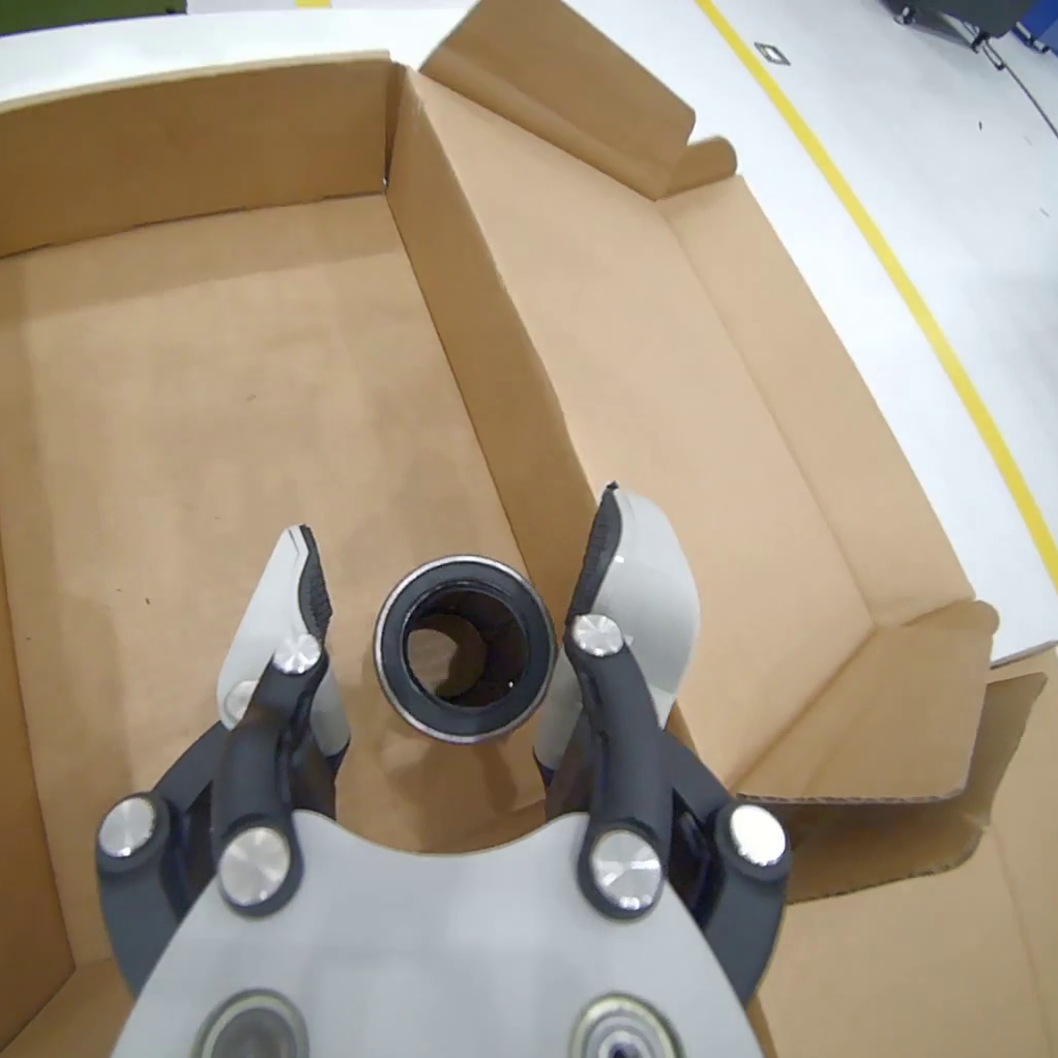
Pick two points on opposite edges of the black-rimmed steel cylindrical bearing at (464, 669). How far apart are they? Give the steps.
True size ≈ 5.0 cm
Edges: (464, 556), (464, 742)
Apparent size = 742 − 556 = 186 px
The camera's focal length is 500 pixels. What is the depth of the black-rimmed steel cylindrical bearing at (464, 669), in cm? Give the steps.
Distance = focal length × true size ÷ apparent size = 500 × 5.0 ÷ 186 = 13.4 cm
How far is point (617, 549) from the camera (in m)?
0.10
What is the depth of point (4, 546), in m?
0.19
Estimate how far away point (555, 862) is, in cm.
5.8
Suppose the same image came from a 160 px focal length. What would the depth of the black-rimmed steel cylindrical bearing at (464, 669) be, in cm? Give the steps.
Distance = focal length × true size ÷ apparent size = 160 × 5.0 ÷ 186 = 4.3 cm
